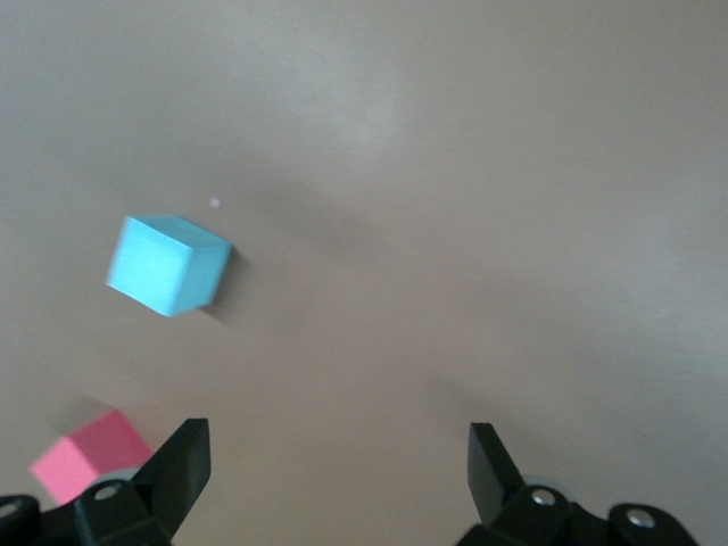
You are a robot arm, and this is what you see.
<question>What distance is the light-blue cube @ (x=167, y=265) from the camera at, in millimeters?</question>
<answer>337 millimeters</answer>
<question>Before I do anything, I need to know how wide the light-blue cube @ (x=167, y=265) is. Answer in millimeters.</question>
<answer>86 millimeters</answer>
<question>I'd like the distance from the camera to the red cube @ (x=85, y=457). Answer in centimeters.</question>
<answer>39.2 centimeters</answer>
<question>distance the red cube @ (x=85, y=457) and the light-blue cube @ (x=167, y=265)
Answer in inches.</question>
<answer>8.1 inches</answer>
